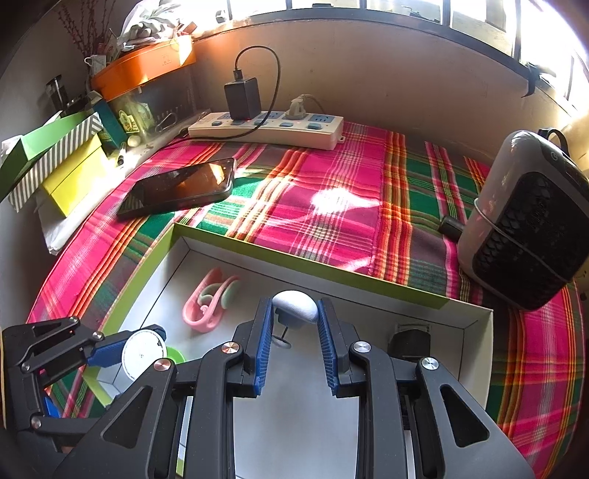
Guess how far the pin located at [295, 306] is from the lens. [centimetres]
11.0 cm
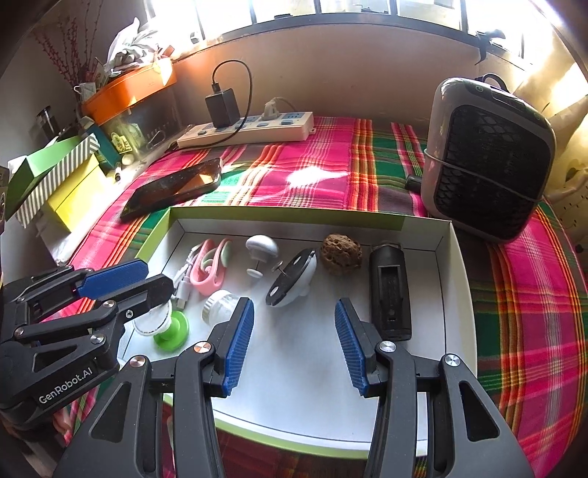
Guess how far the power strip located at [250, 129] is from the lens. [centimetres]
32.1 cm
